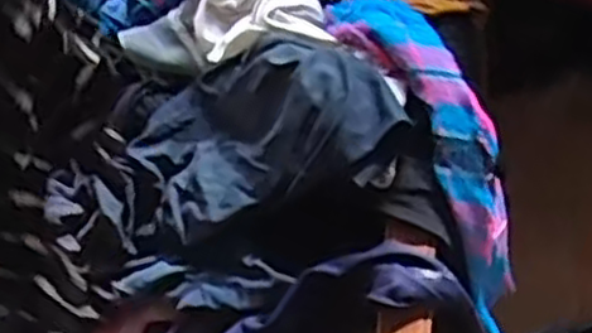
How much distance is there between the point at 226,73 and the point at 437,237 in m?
0.25

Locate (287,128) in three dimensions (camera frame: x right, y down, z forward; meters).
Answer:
(-0.007, -0.033, 0.768)

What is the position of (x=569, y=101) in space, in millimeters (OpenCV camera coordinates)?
(460, -110, 1463)

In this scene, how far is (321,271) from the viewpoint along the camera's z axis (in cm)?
75.7

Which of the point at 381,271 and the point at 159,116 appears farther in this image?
the point at 159,116

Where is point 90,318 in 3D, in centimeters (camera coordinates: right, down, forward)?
(-19.8, 14.7, 88.6)

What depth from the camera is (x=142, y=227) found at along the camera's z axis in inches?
33.92

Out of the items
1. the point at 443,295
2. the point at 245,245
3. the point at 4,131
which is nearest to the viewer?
the point at 4,131

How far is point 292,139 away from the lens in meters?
0.77

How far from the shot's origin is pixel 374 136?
0.73m

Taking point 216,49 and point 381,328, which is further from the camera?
point 216,49

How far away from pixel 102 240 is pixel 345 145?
26.9cm

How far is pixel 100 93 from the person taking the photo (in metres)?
1.00

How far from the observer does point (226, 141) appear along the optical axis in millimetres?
825

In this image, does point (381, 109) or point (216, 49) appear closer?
point (381, 109)

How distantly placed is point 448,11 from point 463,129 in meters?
0.13

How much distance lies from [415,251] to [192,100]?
268mm

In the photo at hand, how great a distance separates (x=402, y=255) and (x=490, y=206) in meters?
0.09

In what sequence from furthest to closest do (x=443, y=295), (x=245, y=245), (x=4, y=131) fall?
(x=245, y=245) > (x=443, y=295) > (x=4, y=131)

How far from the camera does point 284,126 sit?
0.77 meters

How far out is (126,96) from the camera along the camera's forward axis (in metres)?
0.92

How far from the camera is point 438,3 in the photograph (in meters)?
0.81

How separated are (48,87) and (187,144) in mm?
332
